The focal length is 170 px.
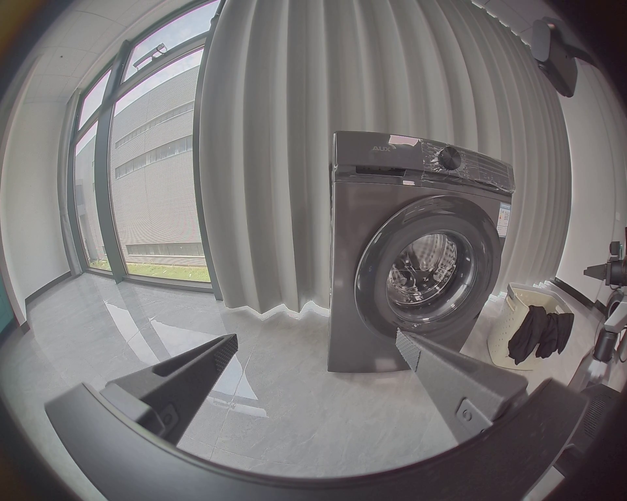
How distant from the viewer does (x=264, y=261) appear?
0.896 metres

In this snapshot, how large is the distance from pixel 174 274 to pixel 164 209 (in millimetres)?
619

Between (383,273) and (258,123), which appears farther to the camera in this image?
(258,123)

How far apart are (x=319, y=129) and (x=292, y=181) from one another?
28.1 cm

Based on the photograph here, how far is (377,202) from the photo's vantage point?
1.268 feet

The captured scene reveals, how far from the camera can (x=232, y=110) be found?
0.655 metres

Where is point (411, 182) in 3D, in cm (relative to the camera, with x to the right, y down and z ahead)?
(23.8, -16.4, 35.8)

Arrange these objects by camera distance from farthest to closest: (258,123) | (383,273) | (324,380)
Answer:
(258,123)
(324,380)
(383,273)

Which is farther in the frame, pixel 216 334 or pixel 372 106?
pixel 216 334

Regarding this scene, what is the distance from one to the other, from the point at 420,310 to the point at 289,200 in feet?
2.306

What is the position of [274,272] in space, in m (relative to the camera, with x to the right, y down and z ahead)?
(-0.219, 0.125, 0.953)

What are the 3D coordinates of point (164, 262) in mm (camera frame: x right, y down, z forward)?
(-1488, 118, 1364)

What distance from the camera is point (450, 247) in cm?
45.3

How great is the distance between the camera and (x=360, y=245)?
16.75 inches

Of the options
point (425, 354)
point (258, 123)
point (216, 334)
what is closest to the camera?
point (425, 354)

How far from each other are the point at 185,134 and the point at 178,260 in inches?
42.75

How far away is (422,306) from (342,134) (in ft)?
1.934

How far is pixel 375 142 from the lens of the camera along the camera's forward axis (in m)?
0.342

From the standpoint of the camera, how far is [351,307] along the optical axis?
48.5cm

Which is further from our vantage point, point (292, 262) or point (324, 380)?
point (292, 262)

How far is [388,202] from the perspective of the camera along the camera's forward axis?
0.382 metres

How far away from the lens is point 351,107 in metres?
0.659

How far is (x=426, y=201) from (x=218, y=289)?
4.021ft
